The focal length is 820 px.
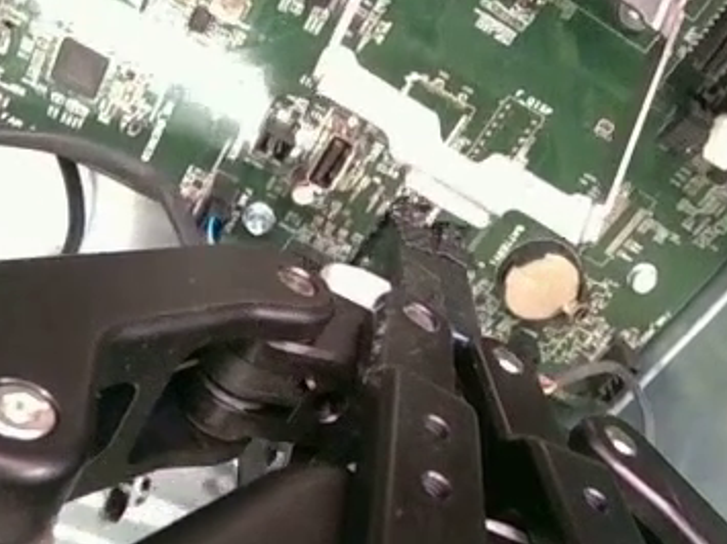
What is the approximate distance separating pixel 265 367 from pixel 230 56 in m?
0.10

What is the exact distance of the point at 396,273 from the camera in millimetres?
145

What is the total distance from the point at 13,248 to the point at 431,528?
0.602 ft

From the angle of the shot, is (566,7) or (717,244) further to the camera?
(717,244)

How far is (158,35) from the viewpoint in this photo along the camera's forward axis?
18.3 centimetres

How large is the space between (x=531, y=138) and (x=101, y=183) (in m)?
0.11

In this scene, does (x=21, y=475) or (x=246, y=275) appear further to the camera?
(x=246, y=275)

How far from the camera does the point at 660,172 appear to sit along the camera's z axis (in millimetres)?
199

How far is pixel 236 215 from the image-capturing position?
0.671ft

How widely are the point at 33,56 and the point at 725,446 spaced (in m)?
0.20

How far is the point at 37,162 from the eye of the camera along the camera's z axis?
0.21 meters

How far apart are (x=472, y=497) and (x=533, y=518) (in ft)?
0.05

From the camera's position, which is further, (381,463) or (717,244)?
(717,244)

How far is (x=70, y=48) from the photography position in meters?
0.18

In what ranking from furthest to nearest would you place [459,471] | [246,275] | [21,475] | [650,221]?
1. [650,221]
2. [246,275]
3. [459,471]
4. [21,475]

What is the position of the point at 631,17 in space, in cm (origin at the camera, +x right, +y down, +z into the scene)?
(5.8, -5.5, 18.0)

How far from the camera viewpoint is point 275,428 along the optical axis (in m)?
0.11

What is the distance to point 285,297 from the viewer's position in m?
0.11

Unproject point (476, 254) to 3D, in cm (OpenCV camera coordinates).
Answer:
(2.9, -0.4, 21.0)

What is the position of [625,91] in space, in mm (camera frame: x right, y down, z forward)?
(60, -41, 189)

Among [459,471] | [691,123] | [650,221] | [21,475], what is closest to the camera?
[21,475]

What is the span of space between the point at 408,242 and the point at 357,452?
0.07m

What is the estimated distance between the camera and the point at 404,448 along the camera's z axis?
0.280 feet
